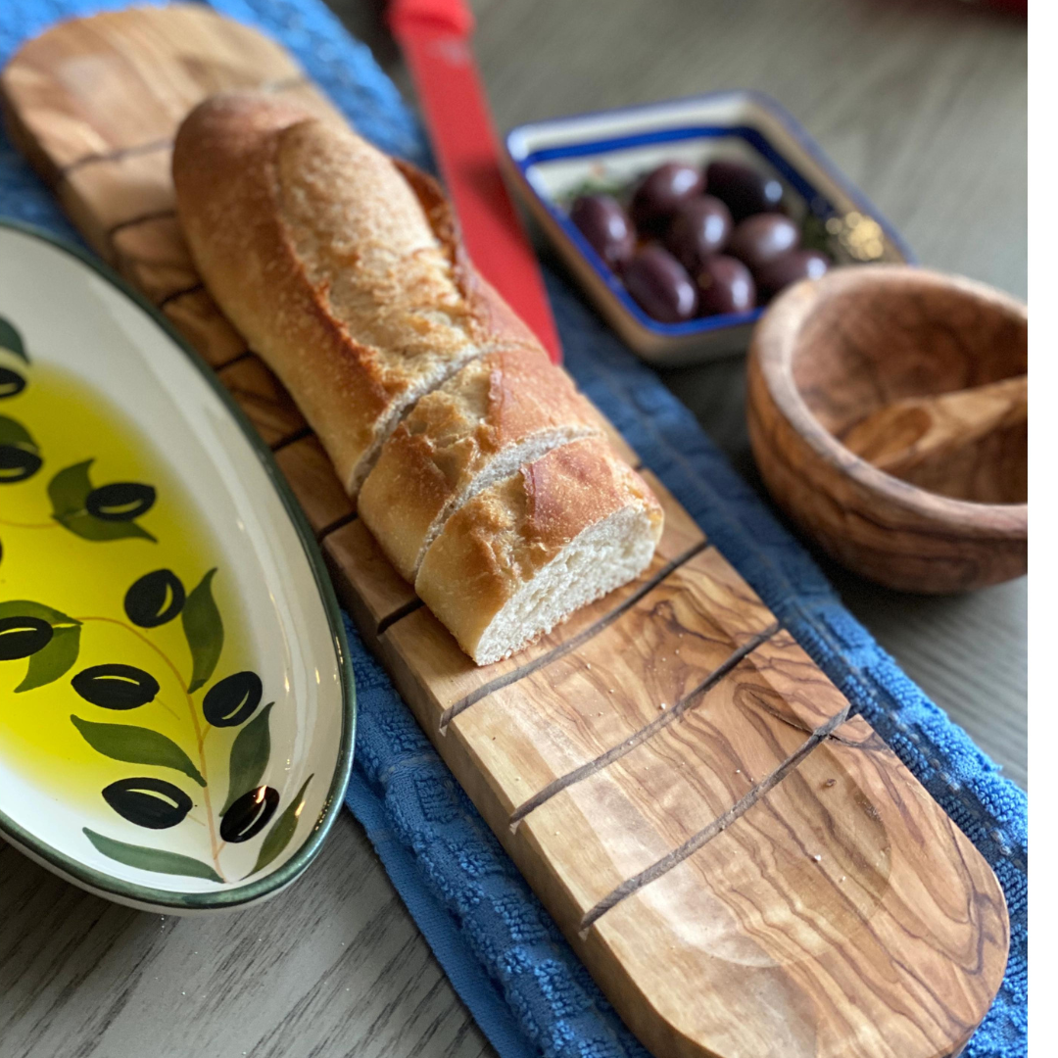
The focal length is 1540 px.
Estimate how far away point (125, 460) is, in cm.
48.0
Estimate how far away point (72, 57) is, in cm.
56.6
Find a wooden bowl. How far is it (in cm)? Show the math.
Position in the image: (864, 375)
Endpoints: (836, 271), (956, 589)
Apparent span = √((956 - 836)² + (589 - 271)²) = 340 px
Physical span ≈ 11.2 cm
Depth = focal length × physical span / apparent span = 1540 × 11.2 / 340 = 50.7 cm
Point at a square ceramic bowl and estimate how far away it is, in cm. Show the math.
Position in the image: (693, 142)
Endpoints: (515, 180), (902, 240)
Apparent span = √((902 - 515)² + (240 - 180)²) = 392 px
Physical span ≈ 15.2 cm
Depth = focal length × physical span / apparent span = 1540 × 15.2 / 392 = 59.7 cm
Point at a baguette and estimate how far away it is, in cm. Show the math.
Position in the image: (409, 373)
Endpoints: (207, 103), (583, 602)
Apparent span = √((583 - 207)² + (602 - 103)²) = 625 px
Physical span ≈ 18.9 cm
Depth = focal length × physical span / apparent span = 1540 × 18.9 / 625 = 46.6 cm
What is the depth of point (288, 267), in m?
0.483
